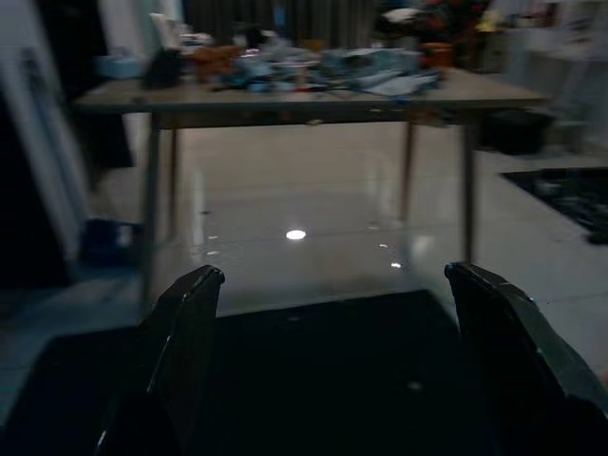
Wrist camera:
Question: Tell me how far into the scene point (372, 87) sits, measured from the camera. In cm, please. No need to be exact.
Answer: About 101 centimeters

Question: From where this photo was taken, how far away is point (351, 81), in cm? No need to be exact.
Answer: About 104 centimeters

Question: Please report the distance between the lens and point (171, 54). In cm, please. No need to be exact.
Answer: About 101 centimeters

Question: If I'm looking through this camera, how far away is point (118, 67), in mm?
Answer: About 1037 millimeters

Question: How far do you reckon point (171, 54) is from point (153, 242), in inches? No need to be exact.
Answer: About 20 inches

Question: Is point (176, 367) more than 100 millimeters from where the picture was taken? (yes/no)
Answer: No

